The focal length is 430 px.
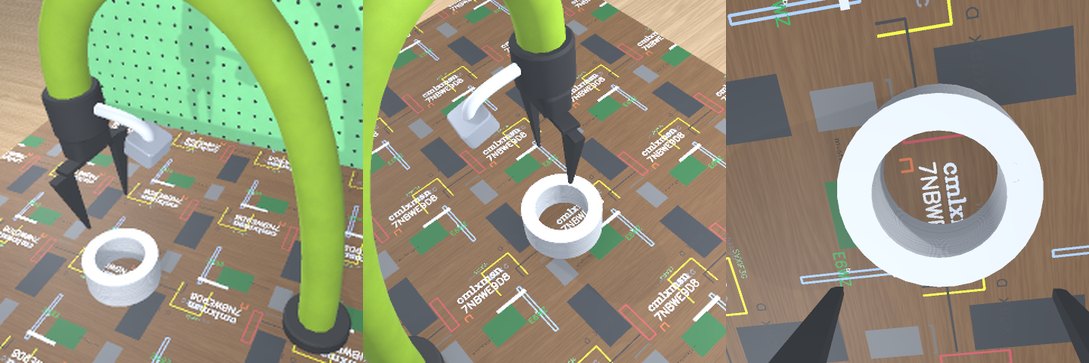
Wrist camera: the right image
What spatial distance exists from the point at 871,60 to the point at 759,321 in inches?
8.60

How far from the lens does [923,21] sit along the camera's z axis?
0.835 feet

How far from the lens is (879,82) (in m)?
0.27

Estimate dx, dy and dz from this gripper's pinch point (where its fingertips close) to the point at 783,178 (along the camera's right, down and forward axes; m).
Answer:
(-0.099, -0.040, 0.148)

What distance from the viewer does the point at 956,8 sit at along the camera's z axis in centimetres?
25.1

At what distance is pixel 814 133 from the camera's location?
0.28 meters

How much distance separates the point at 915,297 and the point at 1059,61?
19.0cm

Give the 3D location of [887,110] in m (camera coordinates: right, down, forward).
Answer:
(-0.011, -0.037, 0.225)

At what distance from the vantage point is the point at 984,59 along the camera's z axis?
0.26 meters

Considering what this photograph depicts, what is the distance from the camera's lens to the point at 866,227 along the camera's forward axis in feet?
0.81

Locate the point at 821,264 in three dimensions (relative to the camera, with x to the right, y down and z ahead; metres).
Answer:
(-0.063, 0.061, 0.314)

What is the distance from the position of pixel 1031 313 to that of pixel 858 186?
168 mm

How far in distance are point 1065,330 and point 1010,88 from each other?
18.5cm

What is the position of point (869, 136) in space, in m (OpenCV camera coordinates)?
(-0.021, -0.024, 0.231)

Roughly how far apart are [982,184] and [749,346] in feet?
0.74

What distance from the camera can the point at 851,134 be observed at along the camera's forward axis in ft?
0.92

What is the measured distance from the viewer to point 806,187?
296 mm

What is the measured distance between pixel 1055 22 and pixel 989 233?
13.0 cm

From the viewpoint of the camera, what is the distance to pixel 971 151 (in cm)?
27.7
